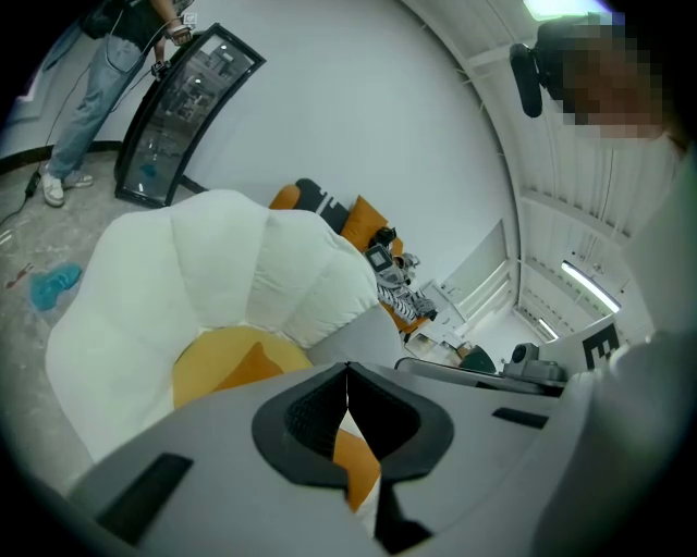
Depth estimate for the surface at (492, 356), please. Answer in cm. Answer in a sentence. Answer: Looking through the camera, the surface at (492, 356) is about 370.7 centimetres away.
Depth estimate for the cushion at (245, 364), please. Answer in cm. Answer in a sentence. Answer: Looking through the camera, the cushion at (245, 364) is about 25.7 centimetres away.
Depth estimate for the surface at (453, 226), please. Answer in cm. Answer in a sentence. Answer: Looking through the camera, the surface at (453, 226) is about 186.0 centimetres away.
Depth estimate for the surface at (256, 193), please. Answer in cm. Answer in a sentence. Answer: Looking through the camera, the surface at (256, 193) is about 119.2 centimetres away.
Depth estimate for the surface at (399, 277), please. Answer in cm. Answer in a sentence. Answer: Looking through the camera, the surface at (399, 277) is about 125.1 centimetres away.
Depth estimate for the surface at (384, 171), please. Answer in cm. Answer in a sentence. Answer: Looking through the camera, the surface at (384, 171) is about 133.5 centimetres away.
